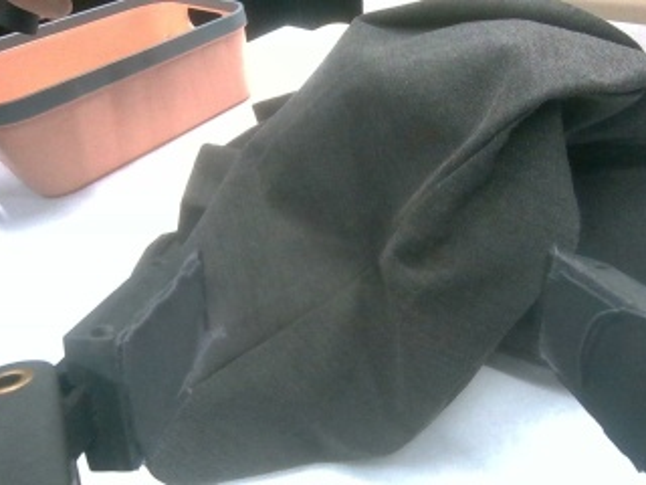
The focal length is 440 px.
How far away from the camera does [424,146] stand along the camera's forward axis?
14.9 cm

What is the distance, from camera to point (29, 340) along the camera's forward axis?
277 mm

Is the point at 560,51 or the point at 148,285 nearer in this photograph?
the point at 148,285

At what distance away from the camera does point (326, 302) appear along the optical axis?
0.575 feet

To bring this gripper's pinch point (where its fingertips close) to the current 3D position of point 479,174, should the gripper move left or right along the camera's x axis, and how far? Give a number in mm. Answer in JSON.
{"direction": "right", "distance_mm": 37}

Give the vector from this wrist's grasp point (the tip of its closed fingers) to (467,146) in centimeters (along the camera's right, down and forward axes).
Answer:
(3.3, -3.6, 2.1)

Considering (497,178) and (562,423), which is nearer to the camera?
(497,178)

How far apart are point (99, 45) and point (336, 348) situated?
1.615 feet

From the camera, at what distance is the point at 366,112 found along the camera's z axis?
0.524ft

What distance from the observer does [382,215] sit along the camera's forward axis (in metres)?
0.17

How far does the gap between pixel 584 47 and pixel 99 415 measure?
0.526 ft

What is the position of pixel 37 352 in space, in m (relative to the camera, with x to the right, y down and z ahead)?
(-0.174, 0.067, 0.269)

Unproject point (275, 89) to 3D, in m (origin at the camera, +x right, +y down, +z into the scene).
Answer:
(-0.054, -0.175, 0.504)

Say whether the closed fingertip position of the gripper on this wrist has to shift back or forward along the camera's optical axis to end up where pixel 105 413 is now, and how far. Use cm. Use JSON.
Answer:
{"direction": "back", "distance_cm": 4.5}

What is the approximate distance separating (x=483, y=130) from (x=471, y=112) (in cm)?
1.0

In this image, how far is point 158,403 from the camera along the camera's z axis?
2.94 inches

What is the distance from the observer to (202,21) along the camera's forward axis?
51.7cm

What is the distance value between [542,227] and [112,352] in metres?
0.12

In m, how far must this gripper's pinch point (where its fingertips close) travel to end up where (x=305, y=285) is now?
0.07

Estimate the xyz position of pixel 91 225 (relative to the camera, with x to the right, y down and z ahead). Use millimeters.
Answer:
(-187, -14, 358)

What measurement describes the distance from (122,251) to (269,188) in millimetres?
191

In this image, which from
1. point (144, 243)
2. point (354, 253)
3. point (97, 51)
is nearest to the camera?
point (354, 253)

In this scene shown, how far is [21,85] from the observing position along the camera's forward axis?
0.46 meters

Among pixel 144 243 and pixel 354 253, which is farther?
pixel 144 243

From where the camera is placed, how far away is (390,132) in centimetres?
15.6

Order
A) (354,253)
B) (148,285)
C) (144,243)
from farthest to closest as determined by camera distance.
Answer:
(144,243) → (354,253) → (148,285)

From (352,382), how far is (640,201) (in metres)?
0.13
